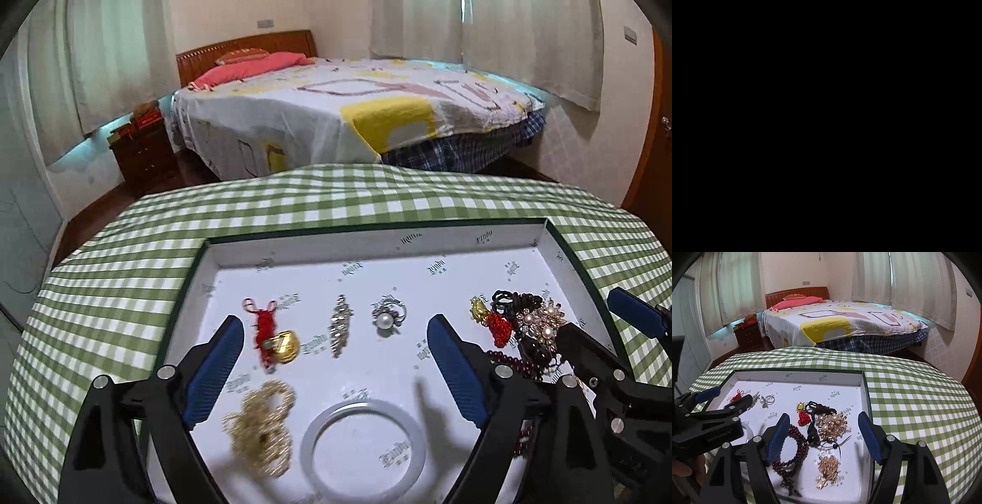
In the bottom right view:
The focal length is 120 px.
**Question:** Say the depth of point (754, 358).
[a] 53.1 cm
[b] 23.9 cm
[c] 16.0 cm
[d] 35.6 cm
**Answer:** d

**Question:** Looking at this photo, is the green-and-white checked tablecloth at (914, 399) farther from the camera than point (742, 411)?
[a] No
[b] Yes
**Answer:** b

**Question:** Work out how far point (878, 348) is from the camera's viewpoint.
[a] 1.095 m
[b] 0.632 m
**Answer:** b

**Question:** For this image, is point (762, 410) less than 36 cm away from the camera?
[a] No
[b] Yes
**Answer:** b

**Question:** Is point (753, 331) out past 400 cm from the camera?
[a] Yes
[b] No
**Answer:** b

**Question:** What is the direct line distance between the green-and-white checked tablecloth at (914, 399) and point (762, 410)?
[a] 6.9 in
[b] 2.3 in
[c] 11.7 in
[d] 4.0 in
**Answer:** c

